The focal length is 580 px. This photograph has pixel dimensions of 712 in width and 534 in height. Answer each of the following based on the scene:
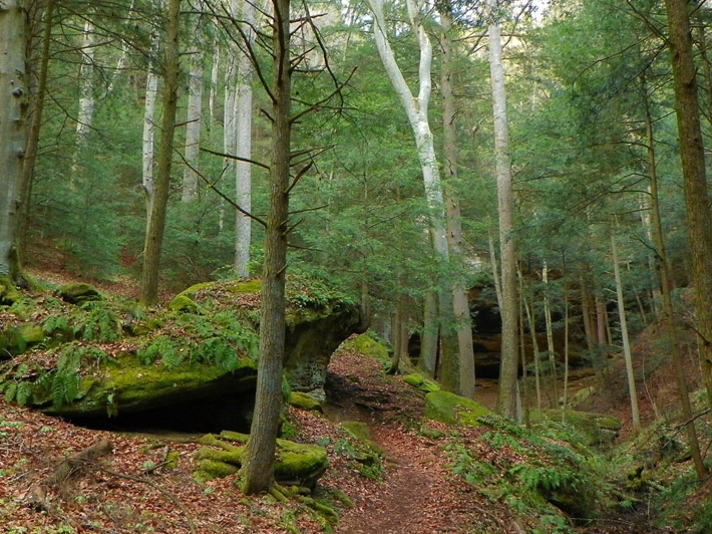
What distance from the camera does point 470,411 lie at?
12.3 meters

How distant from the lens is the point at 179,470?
19.6 ft

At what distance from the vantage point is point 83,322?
717 centimetres

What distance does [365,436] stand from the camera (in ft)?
33.6

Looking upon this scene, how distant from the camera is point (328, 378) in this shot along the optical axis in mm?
13025

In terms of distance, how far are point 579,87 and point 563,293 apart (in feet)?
40.9

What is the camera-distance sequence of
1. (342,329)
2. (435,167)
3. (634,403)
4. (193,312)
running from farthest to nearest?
(634,403), (435,167), (342,329), (193,312)

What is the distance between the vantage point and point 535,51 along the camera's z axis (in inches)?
694

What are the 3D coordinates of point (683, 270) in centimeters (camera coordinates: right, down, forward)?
(1332, 14, 2352)

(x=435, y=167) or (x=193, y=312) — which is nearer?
(x=193, y=312)

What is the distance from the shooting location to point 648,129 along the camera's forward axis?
34.7ft

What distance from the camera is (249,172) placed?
15.6 metres

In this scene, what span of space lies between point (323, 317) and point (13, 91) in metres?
6.01

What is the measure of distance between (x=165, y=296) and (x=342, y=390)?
19.4 feet

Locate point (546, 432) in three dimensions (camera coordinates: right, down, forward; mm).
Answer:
(4525, 3925, 13845)

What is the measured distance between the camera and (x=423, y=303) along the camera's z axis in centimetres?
1644

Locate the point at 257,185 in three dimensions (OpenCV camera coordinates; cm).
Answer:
(-384, -318, 2256)

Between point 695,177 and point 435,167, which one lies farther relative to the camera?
point 435,167

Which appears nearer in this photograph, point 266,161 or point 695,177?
point 695,177

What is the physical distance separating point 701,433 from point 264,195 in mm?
12701

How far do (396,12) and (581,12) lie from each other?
25.3 ft

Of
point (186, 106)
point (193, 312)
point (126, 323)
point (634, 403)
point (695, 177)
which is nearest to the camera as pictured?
point (695, 177)

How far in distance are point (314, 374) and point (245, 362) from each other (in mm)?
4154
